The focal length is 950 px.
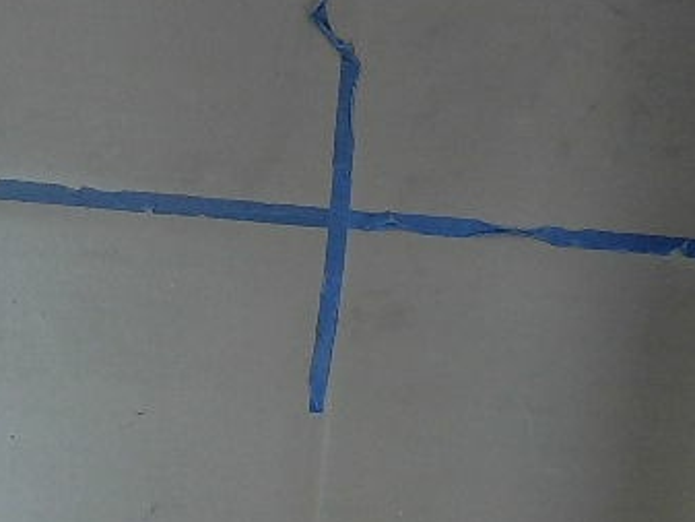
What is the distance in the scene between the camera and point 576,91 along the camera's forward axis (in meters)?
0.50

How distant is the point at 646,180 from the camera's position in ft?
1.66

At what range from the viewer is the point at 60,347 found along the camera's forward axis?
18.83 inches

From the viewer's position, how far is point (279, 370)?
1.610 ft

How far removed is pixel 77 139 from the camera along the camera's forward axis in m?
0.47

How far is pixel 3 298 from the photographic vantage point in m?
0.47

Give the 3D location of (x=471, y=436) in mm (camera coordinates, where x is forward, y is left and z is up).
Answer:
(503, -65, -92)

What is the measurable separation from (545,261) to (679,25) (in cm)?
13.3

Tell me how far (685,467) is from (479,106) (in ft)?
0.72

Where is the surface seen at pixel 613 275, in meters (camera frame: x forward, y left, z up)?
(0.507, -0.137, -0.008)

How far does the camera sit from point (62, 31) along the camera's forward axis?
472mm

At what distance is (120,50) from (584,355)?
11.16 inches

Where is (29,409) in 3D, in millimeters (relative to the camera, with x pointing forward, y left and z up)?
(478, 164, -76)

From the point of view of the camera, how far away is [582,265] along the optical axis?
505 mm

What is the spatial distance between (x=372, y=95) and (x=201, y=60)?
8.7 cm

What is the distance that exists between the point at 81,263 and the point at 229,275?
0.249 feet

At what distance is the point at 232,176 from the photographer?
48.4 cm

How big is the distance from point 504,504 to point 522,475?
0.060 ft
